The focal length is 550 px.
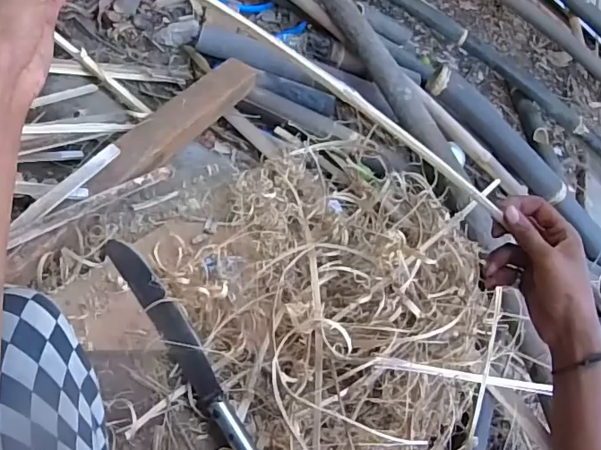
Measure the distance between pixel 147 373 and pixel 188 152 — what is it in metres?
0.410

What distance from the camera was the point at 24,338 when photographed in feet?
1.035

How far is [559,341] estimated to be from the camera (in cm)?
44.5

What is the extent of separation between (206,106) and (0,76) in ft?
2.271

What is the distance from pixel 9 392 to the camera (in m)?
0.300

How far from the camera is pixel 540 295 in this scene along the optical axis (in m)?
0.463

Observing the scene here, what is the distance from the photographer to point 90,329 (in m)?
0.699

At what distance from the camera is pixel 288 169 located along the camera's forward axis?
977mm

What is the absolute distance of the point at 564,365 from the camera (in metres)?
0.442

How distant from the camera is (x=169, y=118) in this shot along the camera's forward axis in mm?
918

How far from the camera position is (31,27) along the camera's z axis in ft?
0.950

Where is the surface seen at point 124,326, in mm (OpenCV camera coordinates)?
(-238, 141, 718)

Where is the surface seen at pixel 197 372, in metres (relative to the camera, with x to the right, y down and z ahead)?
(-0.135, 0.201, 0.720)

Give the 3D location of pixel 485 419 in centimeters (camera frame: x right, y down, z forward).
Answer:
(35.1, 33.4, 91.2)
